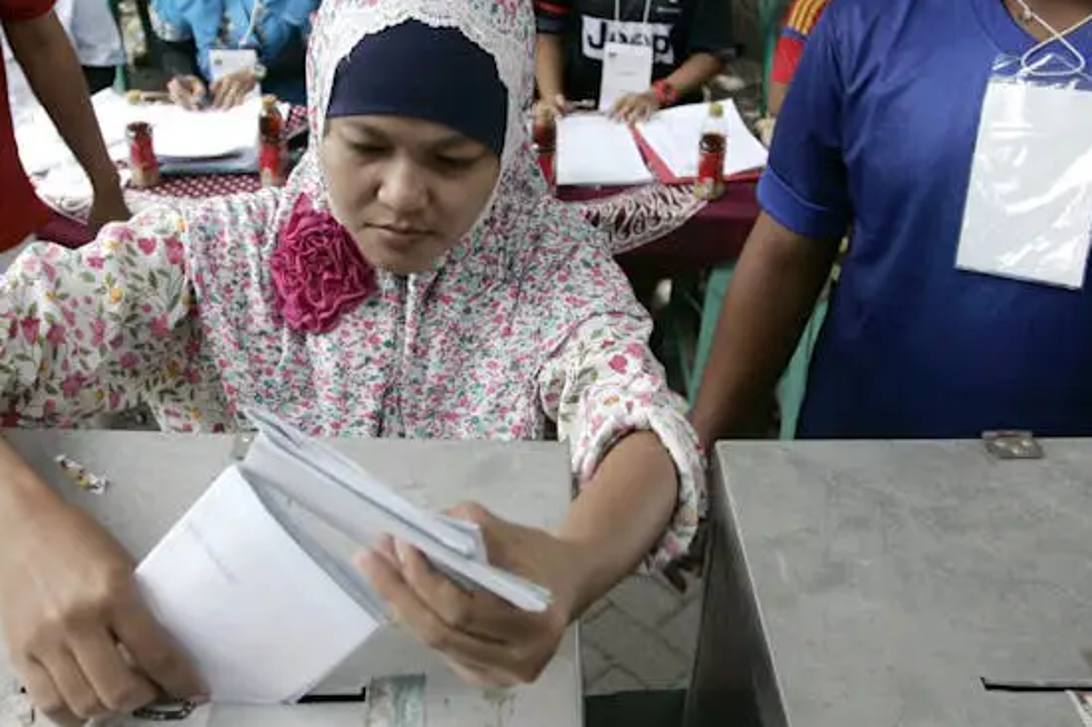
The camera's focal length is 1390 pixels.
Say the depth of the man in blue shirt at (1029, 28). Report lengths in centimeters. Answer in a sentence.
From where the picture was taken, the man in blue shirt at (1029, 28) is about 112.6 cm away.

What depth would a depth sensor at the camera report for the woman in floral hijab outfit at (316, 338)? Report lengths in centimeters. Answer in a sentence.
In this image, the depth of the woman in floral hijab outfit at (316, 338) is roughly 107.2 cm.

Of the clear plastic badge holder at (1037, 167) and the surface at (862, 501), which is a longer way from the camera? Answer in a sentence.
In terms of distance to the camera, between the clear plastic badge holder at (1037, 167) and the surface at (862, 501) the larger belongs to the clear plastic badge holder at (1037, 167).

